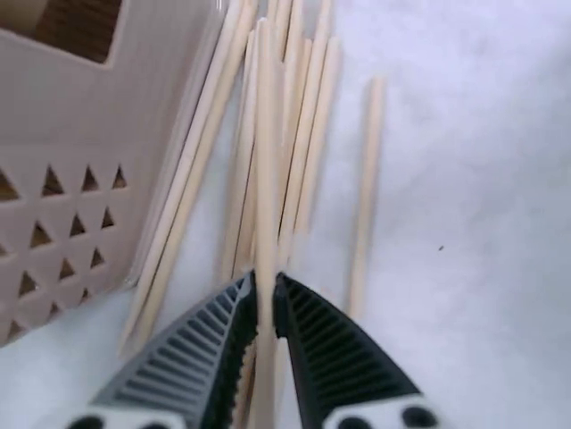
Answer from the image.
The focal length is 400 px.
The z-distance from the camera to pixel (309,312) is 11 centimetres.
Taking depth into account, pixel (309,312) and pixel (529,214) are 10 centimetres apart.
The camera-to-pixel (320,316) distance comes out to 11 centimetres.
